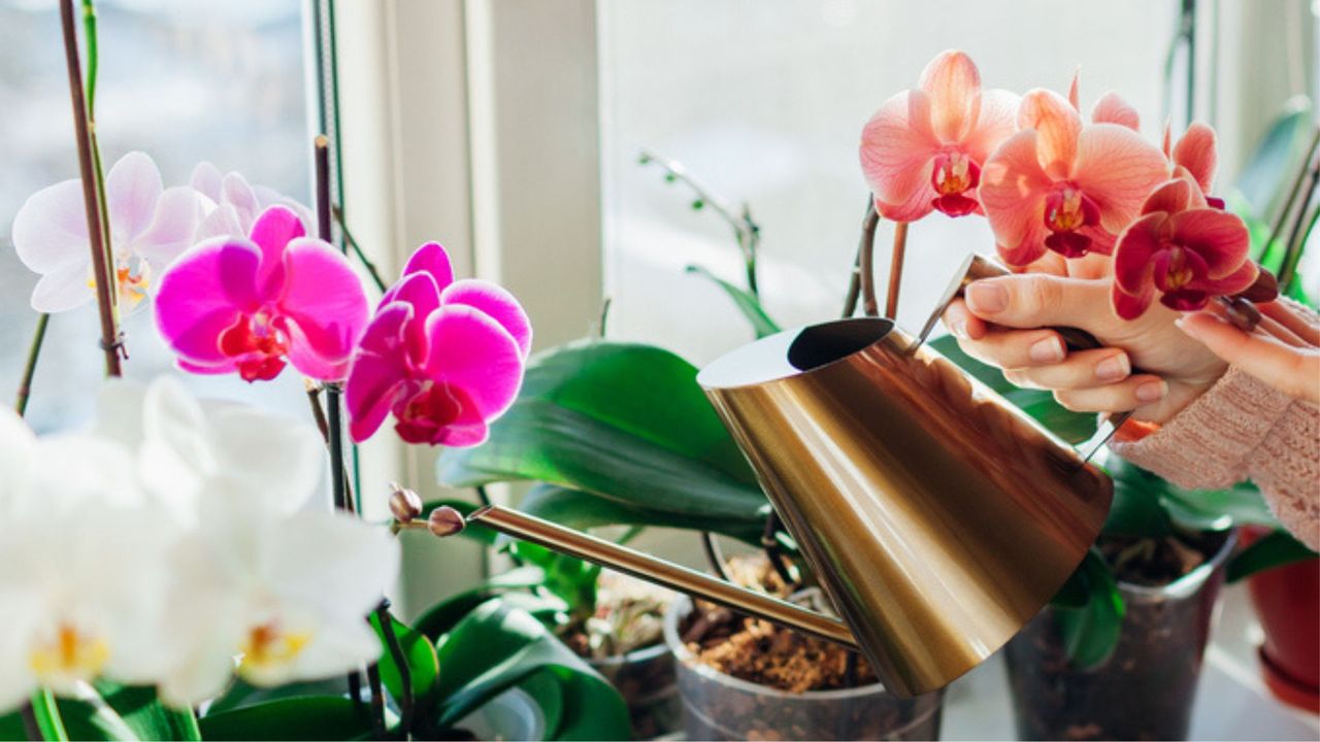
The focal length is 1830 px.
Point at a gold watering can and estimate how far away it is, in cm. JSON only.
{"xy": [886, 496], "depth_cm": 65.5}
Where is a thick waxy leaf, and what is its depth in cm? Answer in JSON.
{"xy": [617, 436], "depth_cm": 87.5}
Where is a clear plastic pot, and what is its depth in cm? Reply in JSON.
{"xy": [1129, 672], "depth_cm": 98.5}
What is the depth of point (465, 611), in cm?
88.0
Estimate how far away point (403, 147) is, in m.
0.980
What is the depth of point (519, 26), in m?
0.980
